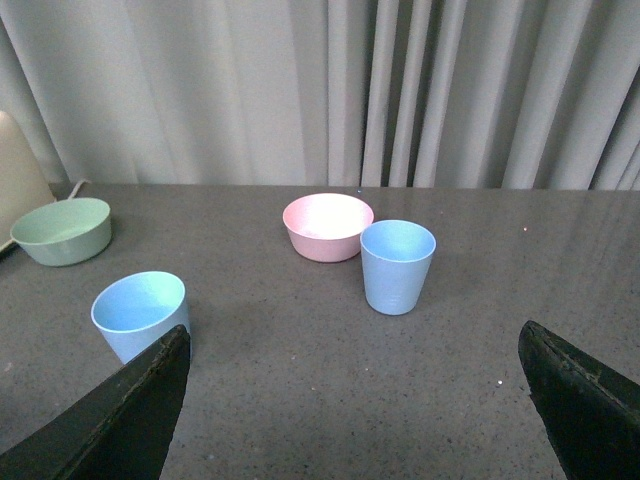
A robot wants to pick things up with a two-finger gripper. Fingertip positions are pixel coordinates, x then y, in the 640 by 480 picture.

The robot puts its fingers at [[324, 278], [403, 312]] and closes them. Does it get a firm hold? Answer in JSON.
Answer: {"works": false, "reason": "misses"}

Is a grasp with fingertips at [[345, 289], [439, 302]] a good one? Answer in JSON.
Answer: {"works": false, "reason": "slips"}

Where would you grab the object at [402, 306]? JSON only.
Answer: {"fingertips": [[353, 257], [437, 267]]}

